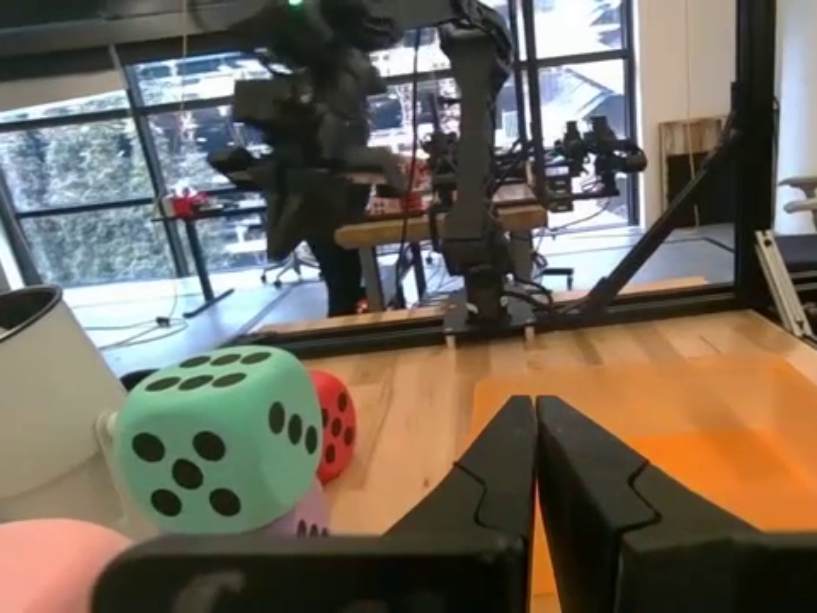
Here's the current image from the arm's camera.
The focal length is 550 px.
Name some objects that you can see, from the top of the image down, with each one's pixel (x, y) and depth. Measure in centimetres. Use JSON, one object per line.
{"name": "red dice", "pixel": [339, 418], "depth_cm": 47.9}
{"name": "teal dice", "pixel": [220, 441], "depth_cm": 26.7}

